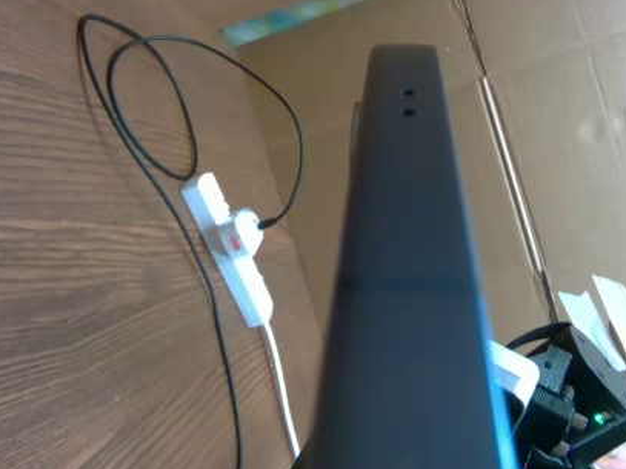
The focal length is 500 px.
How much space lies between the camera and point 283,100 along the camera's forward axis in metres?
0.99

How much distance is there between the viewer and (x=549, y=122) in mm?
873

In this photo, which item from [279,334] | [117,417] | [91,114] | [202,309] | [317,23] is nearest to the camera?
[117,417]

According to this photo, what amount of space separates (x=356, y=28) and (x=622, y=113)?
51.4 centimetres

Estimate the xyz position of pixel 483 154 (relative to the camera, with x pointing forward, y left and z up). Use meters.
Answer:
(0.906, -0.318, 0.149)

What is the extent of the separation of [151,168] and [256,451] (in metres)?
0.34

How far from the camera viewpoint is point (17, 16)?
42.9 centimetres

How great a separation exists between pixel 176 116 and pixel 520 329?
0.69 m

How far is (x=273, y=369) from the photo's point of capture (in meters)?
0.69

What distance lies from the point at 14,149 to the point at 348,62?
2.326 feet

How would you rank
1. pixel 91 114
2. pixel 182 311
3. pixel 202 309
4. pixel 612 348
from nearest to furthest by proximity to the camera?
pixel 91 114
pixel 182 311
pixel 202 309
pixel 612 348

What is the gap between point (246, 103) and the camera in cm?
98.8

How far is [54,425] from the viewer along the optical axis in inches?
13.12

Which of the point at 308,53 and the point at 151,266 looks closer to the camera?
the point at 151,266

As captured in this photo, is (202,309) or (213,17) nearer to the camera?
(202,309)

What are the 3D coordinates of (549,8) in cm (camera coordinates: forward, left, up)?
(86.7, -42.7, 40.8)

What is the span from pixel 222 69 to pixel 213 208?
0.39m

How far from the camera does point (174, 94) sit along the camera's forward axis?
2.217 ft

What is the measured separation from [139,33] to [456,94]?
0.56 m

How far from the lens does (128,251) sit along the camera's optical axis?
1.542ft

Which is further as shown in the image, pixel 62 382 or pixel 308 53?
pixel 308 53

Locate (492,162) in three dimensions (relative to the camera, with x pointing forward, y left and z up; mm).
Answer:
(901, -334, 134)

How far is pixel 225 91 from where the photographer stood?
87.6cm
